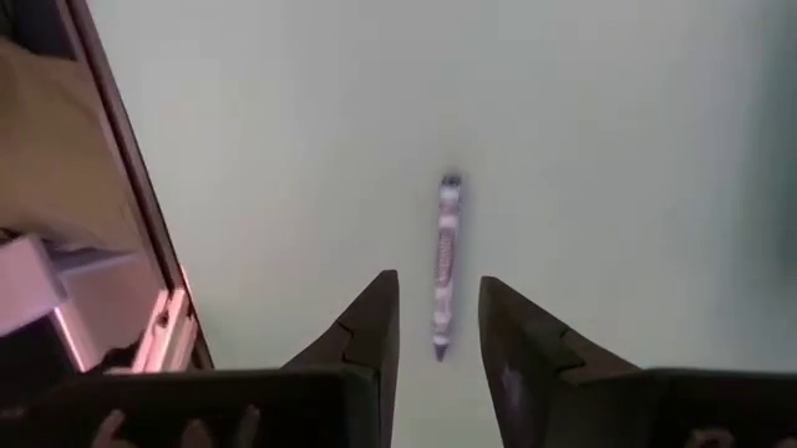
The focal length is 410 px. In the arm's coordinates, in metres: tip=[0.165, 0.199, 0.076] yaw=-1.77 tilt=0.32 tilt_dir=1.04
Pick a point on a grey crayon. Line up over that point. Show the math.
Grey crayon: pixel (443, 263)
Where the gripper would land: (481, 227)
Error right in the picture ≈ -0.016 m
Error up in the picture ≈ -0.017 m
Picture right, in the arm's axes = (cos(yaw), sin(yaw)) = (cos(-1.77), sin(-1.77)) = (-0.198, -0.980)
Picture up, in the arm's axes = (-sin(yaw), cos(yaw)) = (0.980, -0.198)
Move = error right × picture right + error up × picture up = -0.016 × (-0.198, -0.980) + (-0.017) × (0.980, -0.198) = (-0.013, 0.019) m
Target = tip + move = (0.165, 0.199) + (-0.013, 0.019) = (0.152, 0.218) m
Distance to move = √((-0.013)² + 0.019²) = 0.023 m
Lined up already (within 0.02 m)? 0.023 ≥ 0.02, so no
